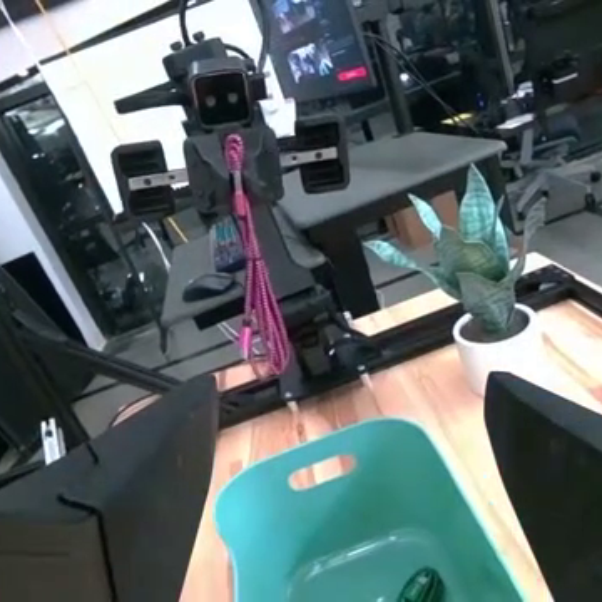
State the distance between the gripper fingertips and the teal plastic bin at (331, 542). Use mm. About 431 mm.
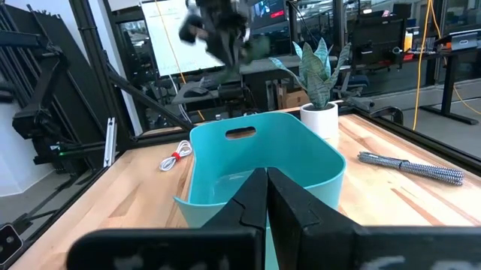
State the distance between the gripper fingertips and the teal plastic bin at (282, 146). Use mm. About 343 mm.
